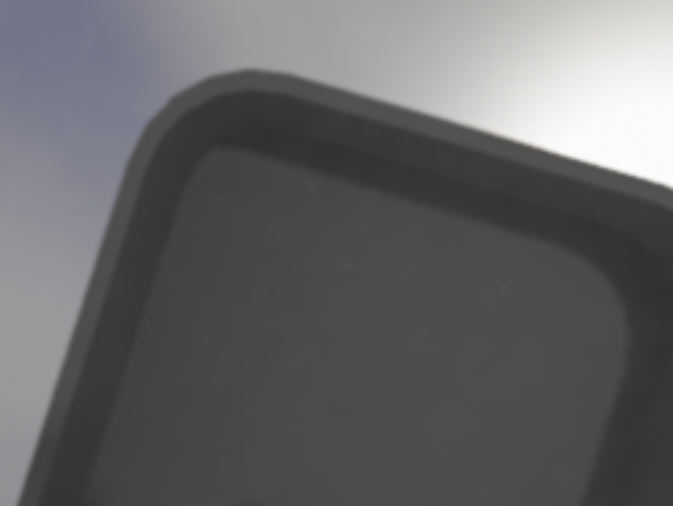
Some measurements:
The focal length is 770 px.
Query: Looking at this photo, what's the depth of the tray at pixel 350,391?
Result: About 0.249 metres
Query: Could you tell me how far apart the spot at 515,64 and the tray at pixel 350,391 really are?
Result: About 0.118 metres
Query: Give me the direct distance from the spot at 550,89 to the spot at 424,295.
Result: About 0.078 metres
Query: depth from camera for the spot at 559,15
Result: About 0.261 metres
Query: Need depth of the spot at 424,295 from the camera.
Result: About 0.251 metres
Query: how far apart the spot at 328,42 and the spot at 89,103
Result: About 0.084 metres
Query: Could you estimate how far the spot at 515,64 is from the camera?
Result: About 0.260 metres
